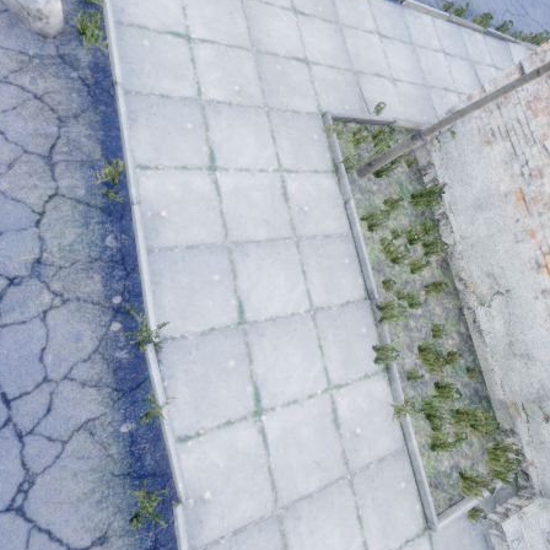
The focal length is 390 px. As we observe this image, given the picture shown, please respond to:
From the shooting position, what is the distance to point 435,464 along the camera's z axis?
220 inches

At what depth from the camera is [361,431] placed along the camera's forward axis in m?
5.16

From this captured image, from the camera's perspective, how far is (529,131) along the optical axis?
5.28 meters

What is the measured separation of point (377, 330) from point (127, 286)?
341 centimetres

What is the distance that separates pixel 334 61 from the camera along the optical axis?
6525 millimetres

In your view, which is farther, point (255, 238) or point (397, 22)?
point (397, 22)

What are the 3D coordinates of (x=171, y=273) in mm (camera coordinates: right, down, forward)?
(-1158, -42, 4446)

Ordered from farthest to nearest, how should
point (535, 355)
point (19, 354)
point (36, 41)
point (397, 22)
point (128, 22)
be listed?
point (397, 22), point (535, 355), point (128, 22), point (36, 41), point (19, 354)

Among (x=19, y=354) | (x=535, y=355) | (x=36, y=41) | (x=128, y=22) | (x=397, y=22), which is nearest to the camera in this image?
(x=19, y=354)

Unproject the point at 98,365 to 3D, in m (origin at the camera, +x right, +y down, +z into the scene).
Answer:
(-1.70, 0.85, 3.94)

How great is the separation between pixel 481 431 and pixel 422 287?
223 centimetres

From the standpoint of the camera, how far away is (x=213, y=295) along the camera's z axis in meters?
4.62

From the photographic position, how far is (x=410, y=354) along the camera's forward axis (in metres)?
5.84

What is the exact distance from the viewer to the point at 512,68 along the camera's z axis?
534 centimetres

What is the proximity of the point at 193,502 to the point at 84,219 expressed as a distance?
10.0ft

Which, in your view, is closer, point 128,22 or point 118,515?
point 118,515

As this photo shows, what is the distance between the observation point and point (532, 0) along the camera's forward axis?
11.6 m

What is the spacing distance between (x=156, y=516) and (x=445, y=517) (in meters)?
3.78

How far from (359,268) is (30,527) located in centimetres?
452

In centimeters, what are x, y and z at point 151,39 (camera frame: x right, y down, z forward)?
(-162, -310, 495)

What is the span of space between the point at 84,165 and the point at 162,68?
1.76 meters

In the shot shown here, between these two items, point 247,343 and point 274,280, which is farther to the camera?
point 274,280

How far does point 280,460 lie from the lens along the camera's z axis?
458 centimetres
